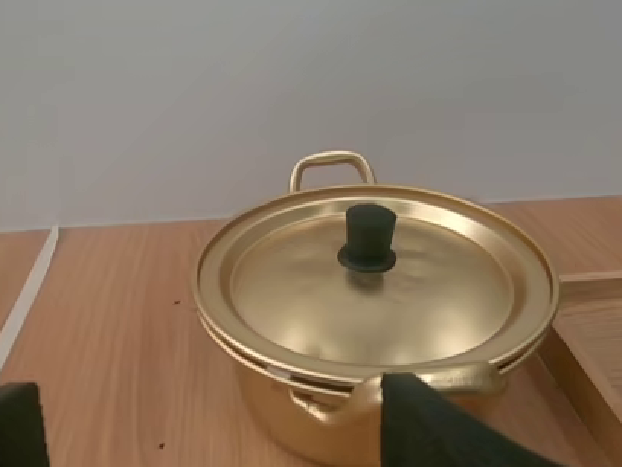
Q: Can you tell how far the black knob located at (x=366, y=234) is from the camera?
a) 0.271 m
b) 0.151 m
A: a
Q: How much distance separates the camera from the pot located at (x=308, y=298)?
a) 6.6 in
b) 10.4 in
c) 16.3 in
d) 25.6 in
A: b
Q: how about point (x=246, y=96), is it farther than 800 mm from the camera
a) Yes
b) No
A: b
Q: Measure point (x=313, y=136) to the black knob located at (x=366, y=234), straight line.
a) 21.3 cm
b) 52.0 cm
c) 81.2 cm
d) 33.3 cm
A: a
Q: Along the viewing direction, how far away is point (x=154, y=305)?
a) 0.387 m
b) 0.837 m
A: a
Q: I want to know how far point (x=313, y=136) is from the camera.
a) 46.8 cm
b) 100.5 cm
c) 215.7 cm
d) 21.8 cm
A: a
